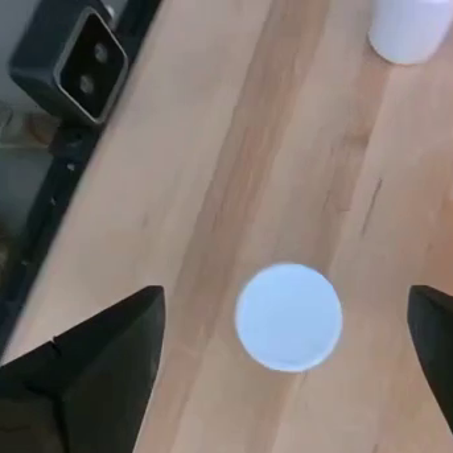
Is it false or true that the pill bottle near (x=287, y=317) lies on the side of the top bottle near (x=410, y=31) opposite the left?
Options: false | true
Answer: false
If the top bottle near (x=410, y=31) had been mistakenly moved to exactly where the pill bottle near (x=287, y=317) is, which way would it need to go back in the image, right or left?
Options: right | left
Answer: right
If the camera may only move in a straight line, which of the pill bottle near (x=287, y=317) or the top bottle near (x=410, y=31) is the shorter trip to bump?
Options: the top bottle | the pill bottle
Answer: the pill bottle
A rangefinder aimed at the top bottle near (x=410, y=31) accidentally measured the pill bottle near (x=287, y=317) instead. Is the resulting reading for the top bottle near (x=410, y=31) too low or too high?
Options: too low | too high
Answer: too low
